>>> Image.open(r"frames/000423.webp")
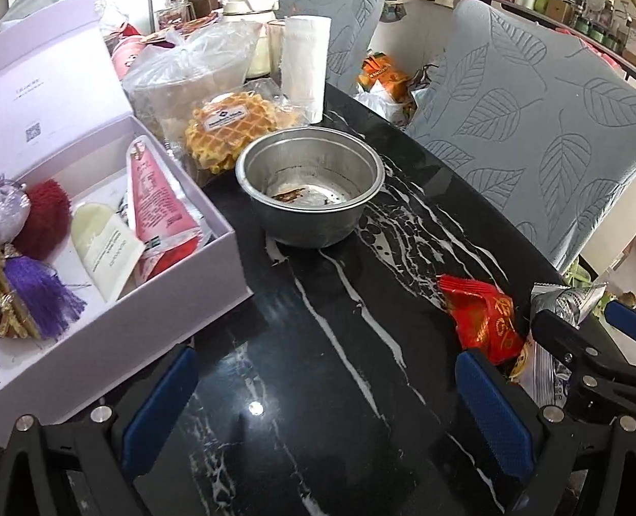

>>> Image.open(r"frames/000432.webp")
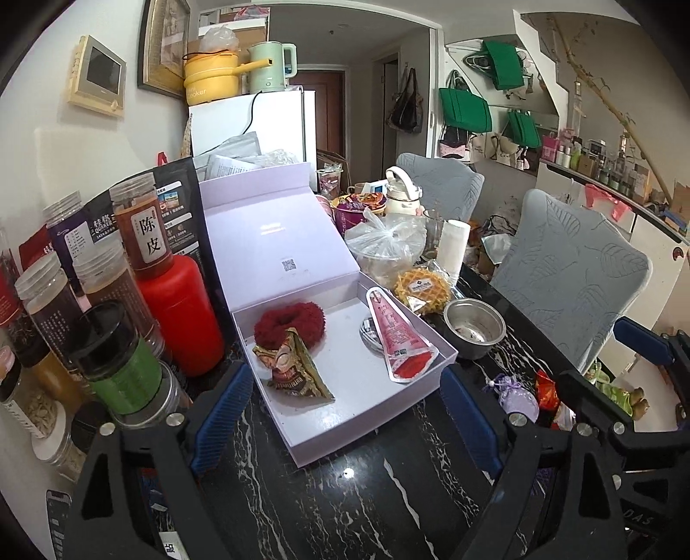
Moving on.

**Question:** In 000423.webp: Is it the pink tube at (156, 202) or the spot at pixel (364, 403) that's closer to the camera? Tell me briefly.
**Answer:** The spot at pixel (364, 403) is nearer the lens.

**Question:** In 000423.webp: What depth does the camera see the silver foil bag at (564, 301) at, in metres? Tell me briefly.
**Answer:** Roughly 0.148m.

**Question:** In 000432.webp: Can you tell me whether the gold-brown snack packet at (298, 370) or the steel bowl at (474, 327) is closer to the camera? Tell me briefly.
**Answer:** That's the gold-brown snack packet.

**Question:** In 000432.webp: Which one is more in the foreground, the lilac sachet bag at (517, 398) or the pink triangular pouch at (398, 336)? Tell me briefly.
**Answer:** The lilac sachet bag, by the look of it.

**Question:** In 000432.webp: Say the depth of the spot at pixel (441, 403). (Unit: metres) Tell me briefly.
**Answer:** Around 0.299m.

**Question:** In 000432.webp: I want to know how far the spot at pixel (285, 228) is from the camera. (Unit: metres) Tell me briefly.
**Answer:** The depth is 0.449m.

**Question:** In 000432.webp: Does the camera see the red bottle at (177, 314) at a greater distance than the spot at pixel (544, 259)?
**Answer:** No

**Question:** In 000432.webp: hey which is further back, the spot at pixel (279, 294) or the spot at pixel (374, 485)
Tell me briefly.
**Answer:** Probably the spot at pixel (279, 294).

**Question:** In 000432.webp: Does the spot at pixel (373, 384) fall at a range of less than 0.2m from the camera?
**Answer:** No

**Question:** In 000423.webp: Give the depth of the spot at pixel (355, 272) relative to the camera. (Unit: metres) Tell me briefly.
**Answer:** It's 0.215m away.

